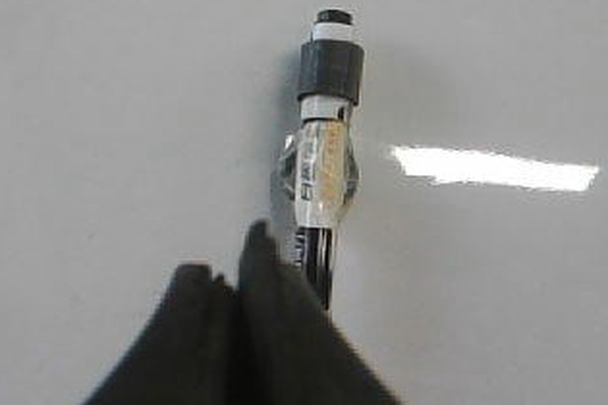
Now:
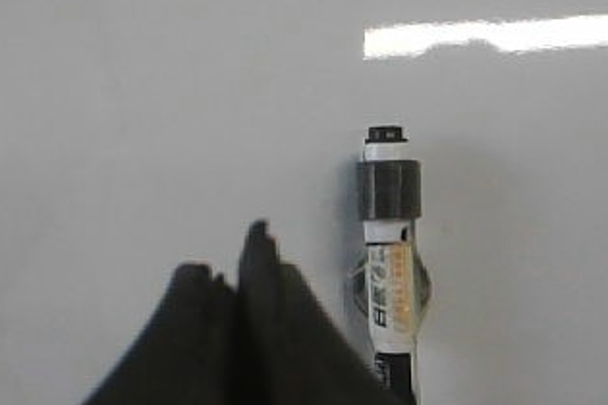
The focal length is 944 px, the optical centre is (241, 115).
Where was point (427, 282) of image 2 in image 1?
[355, 175]
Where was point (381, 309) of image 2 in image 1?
[308, 184]
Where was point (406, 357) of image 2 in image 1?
[327, 233]
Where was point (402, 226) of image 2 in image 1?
[340, 105]
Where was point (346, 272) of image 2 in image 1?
[277, 161]
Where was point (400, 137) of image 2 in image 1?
[348, 22]
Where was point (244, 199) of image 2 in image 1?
[185, 77]
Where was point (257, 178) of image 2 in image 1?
[201, 58]
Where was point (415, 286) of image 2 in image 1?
[345, 170]
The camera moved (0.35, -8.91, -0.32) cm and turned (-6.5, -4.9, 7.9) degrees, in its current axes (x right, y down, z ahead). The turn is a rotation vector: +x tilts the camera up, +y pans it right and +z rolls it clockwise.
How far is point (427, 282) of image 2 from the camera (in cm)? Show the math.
In image 1: (355, 175)
Lens distortion: small
With the camera's turn undone = (355, 175) rotated by (6.5, 4.9, -7.9) degrees = (438, 46)
Shift in y = 46 - 282 = -236 px
Pixels from centre = 46 - 115 = -69 px
Depth = (focal length * move down - pixels from centre * move ahead) / shift = (944 * (-8.91) - (-69) * (-0.32)) / (-236) = (-8411.04 - 22.08) / (-236) = -8433.12 / (-236) = 35.7 cm
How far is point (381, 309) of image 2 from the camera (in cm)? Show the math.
In image 1: (308, 184)
Lens distortion: small
With the camera's turn undone = (308, 184) rotated by (6.5, 4.9, -7.9) degrees = (391, 62)
Shift in y = 62 - 309 = -247 px
Pixels from centre = 62 - 115 = -53 px
Depth = (focal length * move down - pixels from centre * move ahead) / shift = (944 * (-8.91) - (-53) * (-0.32)) / (-247) = (-8411.04 - 16.96) / (-247) = -8428 / (-247) = 34.1 cm
